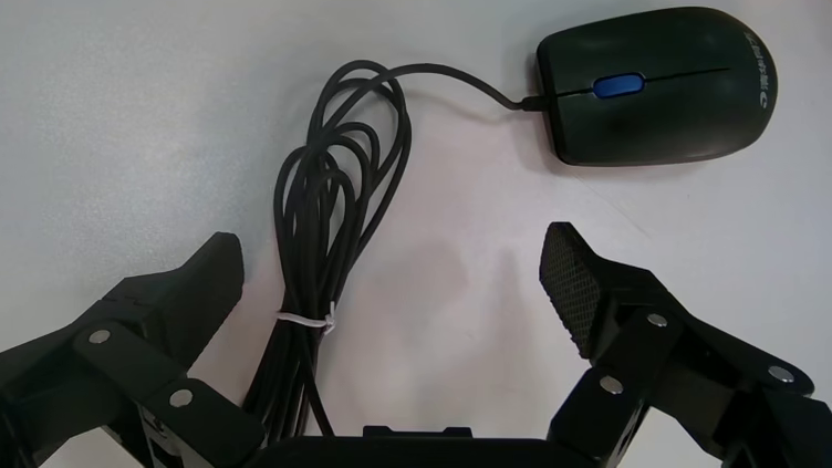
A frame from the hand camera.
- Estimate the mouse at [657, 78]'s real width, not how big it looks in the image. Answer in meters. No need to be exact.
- 0.06 m
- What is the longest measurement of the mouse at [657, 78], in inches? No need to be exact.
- 3 in
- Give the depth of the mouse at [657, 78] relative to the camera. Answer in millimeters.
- 180 mm
